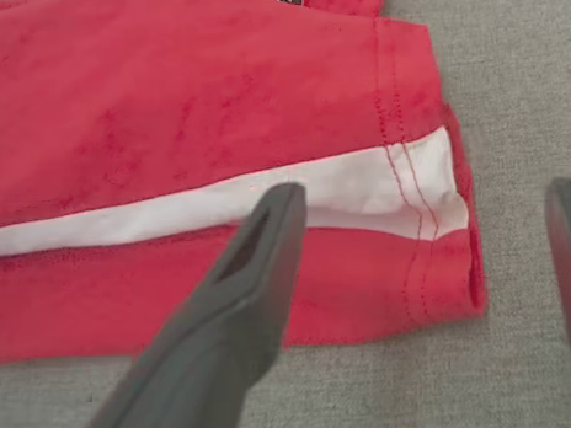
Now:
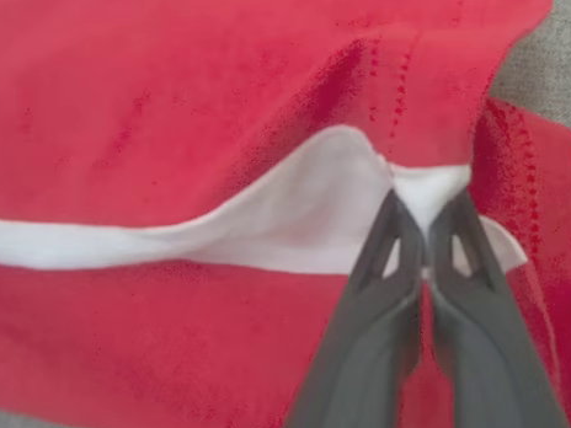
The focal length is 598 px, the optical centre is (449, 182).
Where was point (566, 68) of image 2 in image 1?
[441, 80]
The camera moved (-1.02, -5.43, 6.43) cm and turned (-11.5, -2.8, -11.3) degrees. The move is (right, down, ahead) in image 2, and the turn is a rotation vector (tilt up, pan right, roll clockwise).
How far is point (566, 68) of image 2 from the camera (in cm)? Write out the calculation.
In image 1: (441, 80)
Lens distortion: small
Corrected for the turn = (441, 80) rotated by (11.5, 2.8, 11.3) degrees = (504, -46)
Parallax in y = -46 - 68 = -114 px
Pixels from centre = -46 - 182 = -228 px
Depth = (focal length * move down - pixels from centre * move ahead) / parallax = (598 * (-5.43) - (-228) * 6.43) / (-114) = (-3247.14 - (-1466.04)) / (-114) = -1781.1 / (-114) = 15.6 cm
